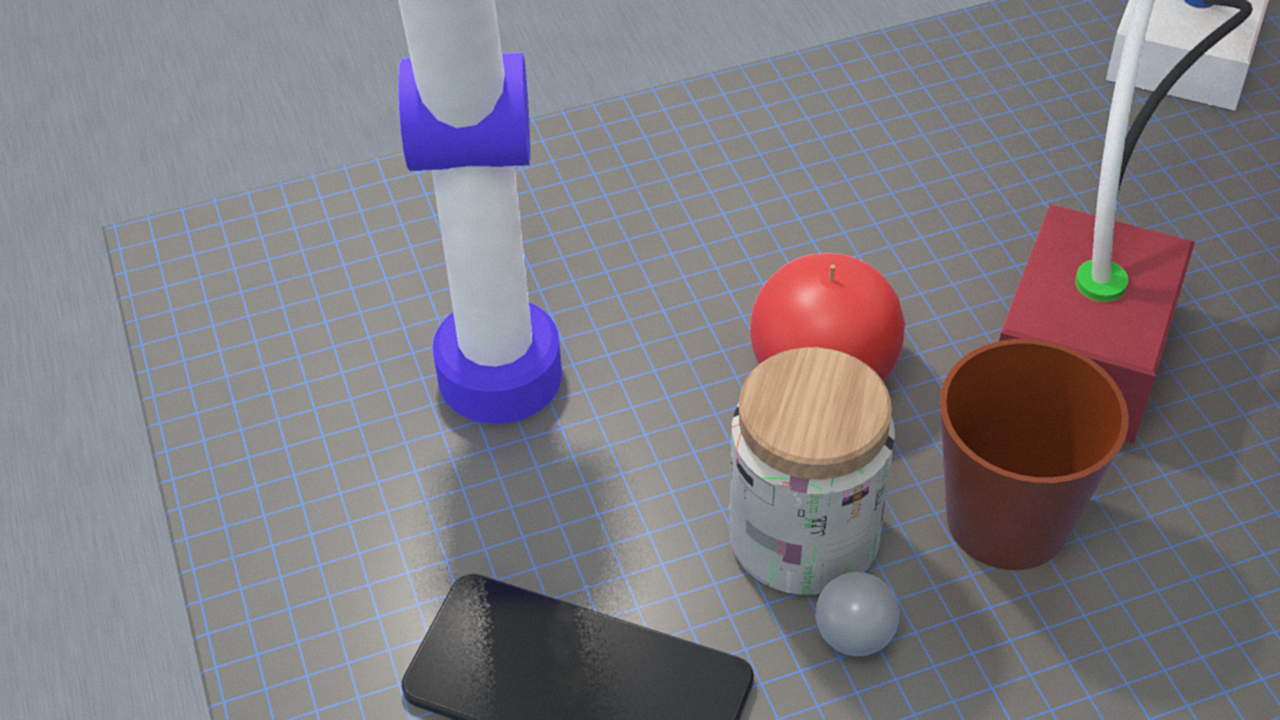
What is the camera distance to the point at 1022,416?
0.876 metres

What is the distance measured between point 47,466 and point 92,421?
0.248 feet

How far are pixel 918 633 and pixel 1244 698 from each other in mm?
155

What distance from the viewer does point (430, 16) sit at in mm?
714

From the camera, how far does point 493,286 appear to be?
0.872 meters

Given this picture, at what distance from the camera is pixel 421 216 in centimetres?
104.3

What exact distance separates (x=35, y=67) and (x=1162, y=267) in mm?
1932

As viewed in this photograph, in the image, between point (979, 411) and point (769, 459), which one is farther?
point (979, 411)

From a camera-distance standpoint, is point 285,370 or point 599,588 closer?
point 599,588

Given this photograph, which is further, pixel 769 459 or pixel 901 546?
pixel 901 546

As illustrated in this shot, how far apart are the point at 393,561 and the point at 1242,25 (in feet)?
2.048

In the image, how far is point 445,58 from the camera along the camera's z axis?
739 mm

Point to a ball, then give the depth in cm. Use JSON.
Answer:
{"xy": [857, 614], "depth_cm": 80.9}

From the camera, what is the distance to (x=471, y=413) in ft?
3.047

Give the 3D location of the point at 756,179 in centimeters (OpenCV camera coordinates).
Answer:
(7.1, -11.1, 105.8)

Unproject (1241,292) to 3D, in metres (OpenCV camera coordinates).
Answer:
(0.344, -0.039, 0.987)

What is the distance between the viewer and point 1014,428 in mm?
882

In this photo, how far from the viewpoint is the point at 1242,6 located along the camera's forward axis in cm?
99.6

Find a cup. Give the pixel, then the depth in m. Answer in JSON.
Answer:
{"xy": [1026, 434], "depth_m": 0.883}
